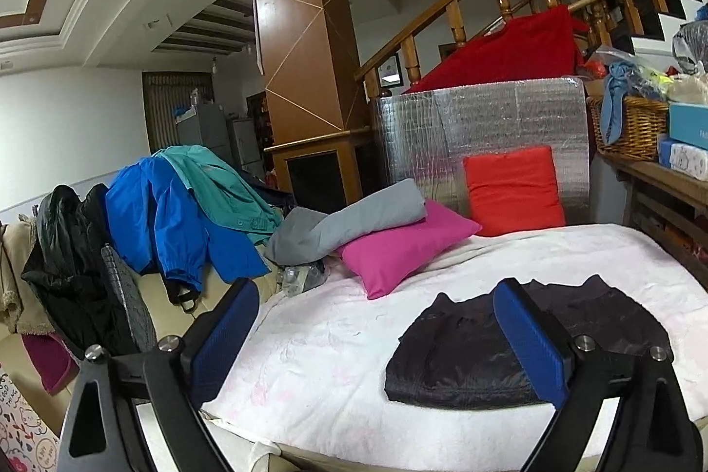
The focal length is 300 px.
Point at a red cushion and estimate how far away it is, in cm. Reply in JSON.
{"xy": [513, 188], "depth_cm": 112.4}
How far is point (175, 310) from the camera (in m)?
0.582
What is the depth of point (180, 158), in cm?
84.1
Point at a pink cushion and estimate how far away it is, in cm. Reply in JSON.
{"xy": [386, 257], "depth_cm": 80.8}
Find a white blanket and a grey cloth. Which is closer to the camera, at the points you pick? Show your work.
White blanket: pixel (304, 384), depth ~ 49.7 cm
Grey cloth: pixel (307, 235), depth ~ 99.4 cm
Compare the depths: 49.7 < 99.4
Answer: white blanket
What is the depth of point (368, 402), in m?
0.438
